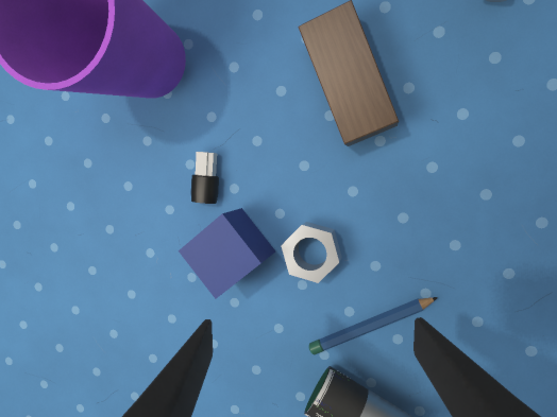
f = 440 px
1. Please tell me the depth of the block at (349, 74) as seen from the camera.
23.9 cm
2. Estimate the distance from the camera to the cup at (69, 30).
25.5 cm
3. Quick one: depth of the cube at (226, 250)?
25.5 cm
